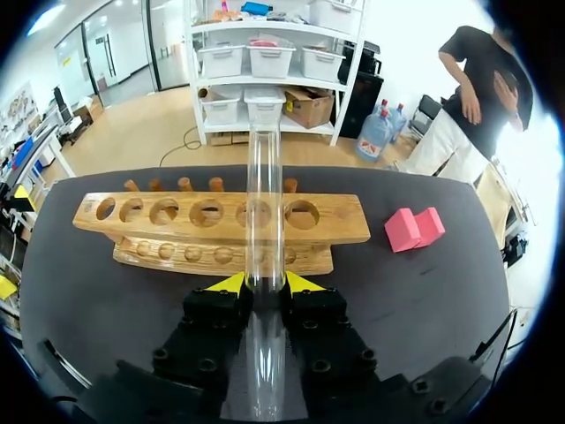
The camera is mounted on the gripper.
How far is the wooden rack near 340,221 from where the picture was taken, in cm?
11.2

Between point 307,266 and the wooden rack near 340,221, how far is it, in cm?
7.2

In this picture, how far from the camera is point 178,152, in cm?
143.3

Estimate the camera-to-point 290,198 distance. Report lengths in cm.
12.1

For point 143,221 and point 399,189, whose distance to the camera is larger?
point 399,189

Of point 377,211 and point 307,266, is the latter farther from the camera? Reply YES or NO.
NO

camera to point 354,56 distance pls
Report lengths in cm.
87.3

